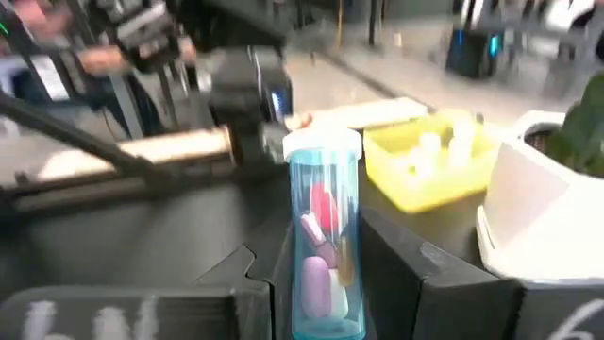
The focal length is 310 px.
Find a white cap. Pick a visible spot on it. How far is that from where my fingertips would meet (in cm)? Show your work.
Where the fingertips would meet: at (329, 220), depth ≈ 10.9 cm
White cap: at (334, 138), depth ≈ 9.1 cm
Forward = object depth − fingertip depth = 9.1 − 10.9 = -1.8 cm
Right of the fingertips ≈ 0.0 cm
Down from the fingertips ≈ -2.7 cm
Distance = √(forward² + right² + down²) = √((-1.8)² + 0.0² + (-2.7)²) = 3.2 cm
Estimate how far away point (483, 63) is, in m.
2.852
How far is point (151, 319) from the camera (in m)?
0.036
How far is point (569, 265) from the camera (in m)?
0.273
